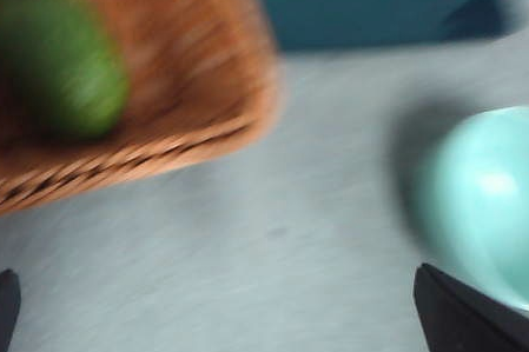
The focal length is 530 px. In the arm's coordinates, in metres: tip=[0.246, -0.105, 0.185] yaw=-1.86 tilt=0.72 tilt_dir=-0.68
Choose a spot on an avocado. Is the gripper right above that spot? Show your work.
Avocado: pixel (59, 71)
Going straight down, the gripper lands at: (119, 303)
Offset right in the picture ~ -0.040 m
Offset up in the picture ~ 0.092 m
Picture right, in the arm's axes = (cos(yaw), sin(yaw)) = (cos(-1.86), sin(-1.86)) = (-0.285, -0.958)
Picture up, in the arm's axes = (-sin(yaw), cos(yaw)) = (0.958, -0.285)
Move = offset right * picture right + offset up * picture up = -0.040 * (-0.285, -0.958) + 0.092 * (0.958, -0.285) = (0.100, 0.012) m
New position = tip + move = (0.246, -0.105) + (0.100, 0.012) = (0.346, -0.093) m
Length of the move = sqrt(0.100**2 + 0.012**2) = 0.101 m
Lined up (within 0.02 m)? 0.101 >= 0.02, so no
